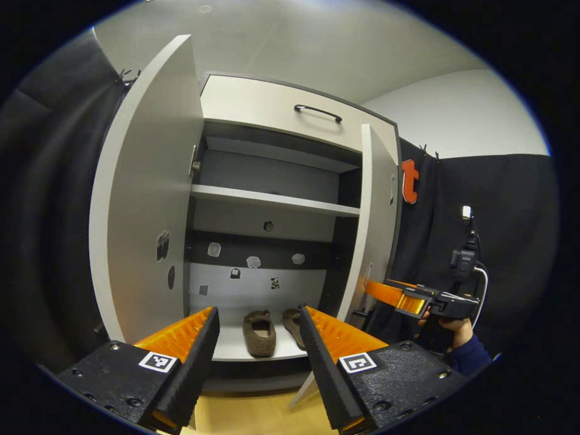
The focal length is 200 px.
### Report the depth value at the shoe cabinet seen at <274, 200>.
Roughly 38.8 centimetres.

### Is pixel <150, 143> nearer the camera than pixel <197, 215> is?
Yes.

### How much further from the lens than pixel <118, 217> is pixel <434, 205>?
Roughly 93.5 centimetres.

### Let me know the depth of pixel <337, 281>.
Roughly 63.7 centimetres.

